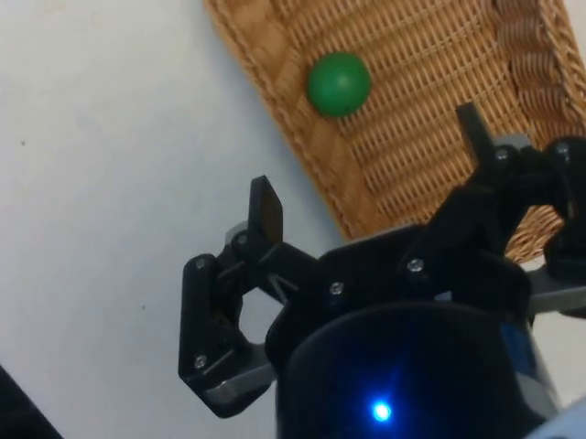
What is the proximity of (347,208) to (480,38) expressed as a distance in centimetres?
15.0

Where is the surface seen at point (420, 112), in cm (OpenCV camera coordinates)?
(9.4, -8.8, 41.8)

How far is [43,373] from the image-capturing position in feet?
1.954

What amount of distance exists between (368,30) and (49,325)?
41.4 cm

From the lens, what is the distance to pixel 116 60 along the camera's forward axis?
1.383ft

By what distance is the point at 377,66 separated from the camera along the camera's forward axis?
0.405m

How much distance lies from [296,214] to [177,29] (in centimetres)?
17.4

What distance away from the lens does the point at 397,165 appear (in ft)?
1.448

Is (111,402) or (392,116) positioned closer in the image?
(392,116)

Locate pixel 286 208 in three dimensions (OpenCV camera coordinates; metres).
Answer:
(-0.007, -0.018, 0.477)

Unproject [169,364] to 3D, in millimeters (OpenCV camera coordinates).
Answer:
(-129, 140, 580)

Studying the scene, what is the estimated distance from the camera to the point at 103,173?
18.53 inches

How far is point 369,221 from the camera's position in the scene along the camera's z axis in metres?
0.439

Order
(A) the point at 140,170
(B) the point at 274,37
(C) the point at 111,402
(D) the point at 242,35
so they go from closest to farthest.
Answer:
1. (D) the point at 242,35
2. (B) the point at 274,37
3. (A) the point at 140,170
4. (C) the point at 111,402

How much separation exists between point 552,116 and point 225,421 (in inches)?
17.67

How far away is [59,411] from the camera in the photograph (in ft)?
2.048

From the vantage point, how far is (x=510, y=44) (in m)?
0.384

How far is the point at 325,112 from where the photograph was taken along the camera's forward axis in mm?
396

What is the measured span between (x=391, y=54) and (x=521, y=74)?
91 millimetres

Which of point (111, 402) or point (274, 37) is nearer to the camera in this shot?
point (274, 37)

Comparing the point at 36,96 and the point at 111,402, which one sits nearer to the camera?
the point at 36,96

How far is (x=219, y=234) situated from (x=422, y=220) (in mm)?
177

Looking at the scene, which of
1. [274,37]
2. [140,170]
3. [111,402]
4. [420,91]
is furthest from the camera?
[111,402]
